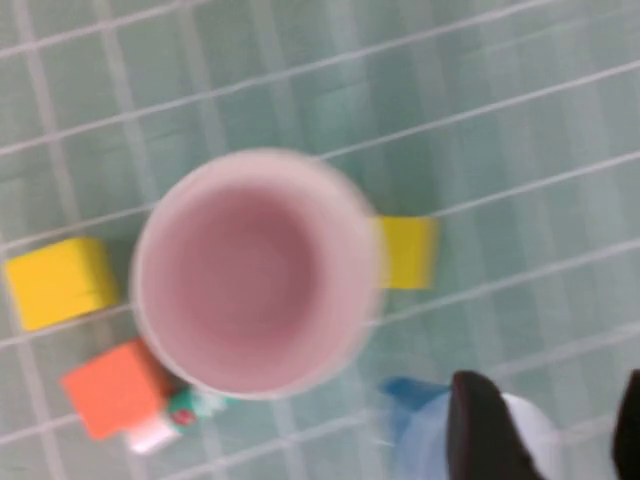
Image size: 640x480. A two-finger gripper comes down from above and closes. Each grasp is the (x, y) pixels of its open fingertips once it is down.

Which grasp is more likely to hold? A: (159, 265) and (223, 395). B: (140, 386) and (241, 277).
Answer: B

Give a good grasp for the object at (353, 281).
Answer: [[146, 352], [376, 309]]

